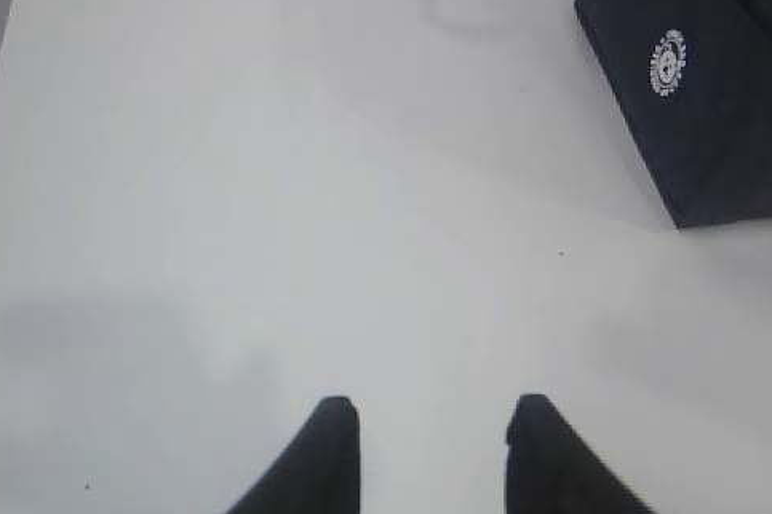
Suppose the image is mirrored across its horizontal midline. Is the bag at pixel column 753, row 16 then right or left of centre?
right
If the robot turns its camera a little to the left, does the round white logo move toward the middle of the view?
no
